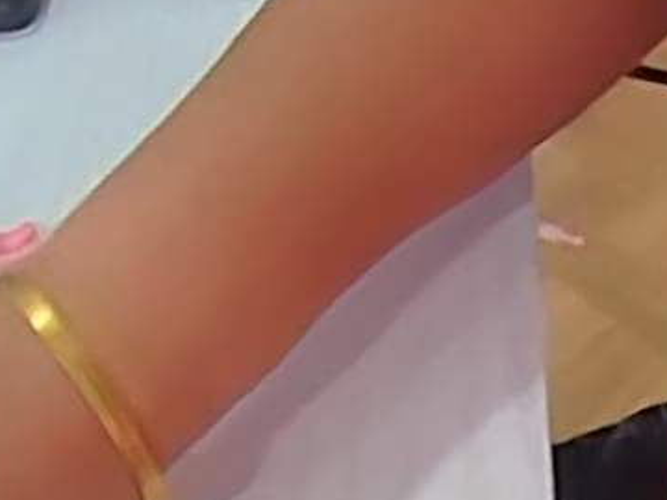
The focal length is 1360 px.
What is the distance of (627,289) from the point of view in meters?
1.266

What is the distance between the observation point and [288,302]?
0.319 metres

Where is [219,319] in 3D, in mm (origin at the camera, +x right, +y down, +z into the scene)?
(-26, 16, 308)

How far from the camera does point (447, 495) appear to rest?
13.47 inches

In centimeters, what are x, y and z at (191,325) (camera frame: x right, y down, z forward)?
(-3.2, 1.7, 30.5)

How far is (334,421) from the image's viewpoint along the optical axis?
362mm

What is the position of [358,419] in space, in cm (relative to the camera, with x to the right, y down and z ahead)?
(0.6, 4.4, 36.2)

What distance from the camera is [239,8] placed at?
0.483 metres

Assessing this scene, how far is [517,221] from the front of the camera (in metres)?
0.397

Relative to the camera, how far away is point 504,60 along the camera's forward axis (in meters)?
0.345

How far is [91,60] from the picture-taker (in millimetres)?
467

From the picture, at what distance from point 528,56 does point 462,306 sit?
0.248 feet

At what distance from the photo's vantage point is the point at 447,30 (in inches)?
13.39

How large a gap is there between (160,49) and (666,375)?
0.900 m
